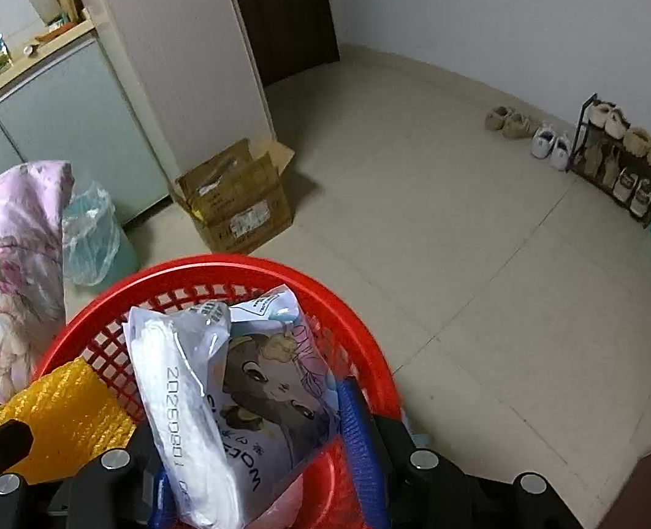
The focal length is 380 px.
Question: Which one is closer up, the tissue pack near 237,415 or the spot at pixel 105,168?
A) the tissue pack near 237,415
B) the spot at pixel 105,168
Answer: A)

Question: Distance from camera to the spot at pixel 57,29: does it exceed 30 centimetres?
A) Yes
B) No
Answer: A)

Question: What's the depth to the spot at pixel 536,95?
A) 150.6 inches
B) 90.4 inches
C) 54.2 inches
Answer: C)

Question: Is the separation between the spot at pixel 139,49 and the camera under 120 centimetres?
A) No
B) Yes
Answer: B)

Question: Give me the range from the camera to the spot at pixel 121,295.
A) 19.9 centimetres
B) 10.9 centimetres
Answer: A)

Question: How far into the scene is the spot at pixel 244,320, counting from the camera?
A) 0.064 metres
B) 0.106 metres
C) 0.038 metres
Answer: B)

